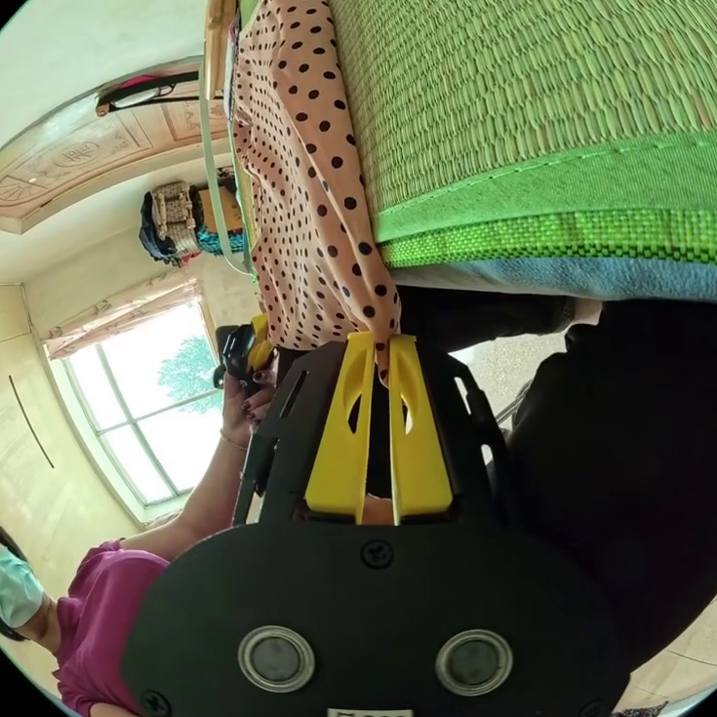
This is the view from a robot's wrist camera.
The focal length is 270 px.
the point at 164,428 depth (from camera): 3012 mm.
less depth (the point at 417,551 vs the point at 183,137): The point at 417,551.
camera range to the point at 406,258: 133 mm.
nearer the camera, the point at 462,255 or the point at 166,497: The point at 462,255.
